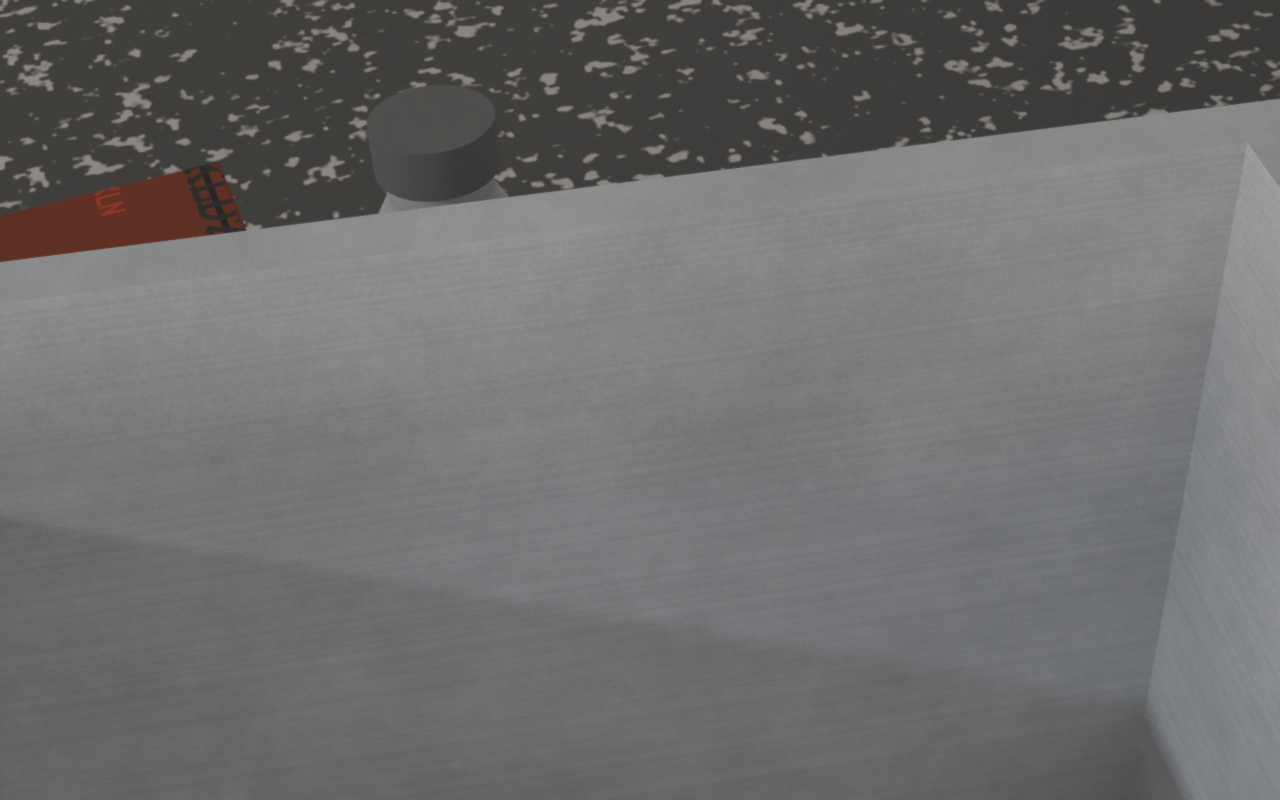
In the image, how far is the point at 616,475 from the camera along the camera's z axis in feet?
1.325

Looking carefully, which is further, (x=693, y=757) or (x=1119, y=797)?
(x=1119, y=797)

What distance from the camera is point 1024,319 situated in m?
0.392

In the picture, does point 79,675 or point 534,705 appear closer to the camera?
point 79,675

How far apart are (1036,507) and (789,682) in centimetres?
7.4

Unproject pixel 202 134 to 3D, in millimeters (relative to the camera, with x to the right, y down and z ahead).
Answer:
(-187, -114, 810)

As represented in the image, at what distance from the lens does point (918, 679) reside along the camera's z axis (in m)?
0.461

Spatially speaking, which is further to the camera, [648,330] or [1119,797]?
[1119,797]

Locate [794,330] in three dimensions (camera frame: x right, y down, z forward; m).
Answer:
(0.031, -0.014, 0.385)

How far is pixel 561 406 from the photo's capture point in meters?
0.389

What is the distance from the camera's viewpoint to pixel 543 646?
1.427 feet

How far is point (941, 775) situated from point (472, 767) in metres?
0.122

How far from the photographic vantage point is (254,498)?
1.292ft

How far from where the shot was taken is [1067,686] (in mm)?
471

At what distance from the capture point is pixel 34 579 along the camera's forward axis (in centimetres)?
39.9

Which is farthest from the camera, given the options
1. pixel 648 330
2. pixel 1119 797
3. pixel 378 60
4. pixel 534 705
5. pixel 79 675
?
pixel 378 60

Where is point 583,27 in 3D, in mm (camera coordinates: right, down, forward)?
(-26, -169, 861)

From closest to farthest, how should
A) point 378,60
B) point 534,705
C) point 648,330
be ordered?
point 648,330
point 534,705
point 378,60

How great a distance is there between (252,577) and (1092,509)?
0.619 ft

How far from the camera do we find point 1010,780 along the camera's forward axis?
19.40 inches

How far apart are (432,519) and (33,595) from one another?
0.086 m

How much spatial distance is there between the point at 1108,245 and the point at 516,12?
53.6cm

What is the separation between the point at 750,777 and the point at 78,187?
1.452 feet
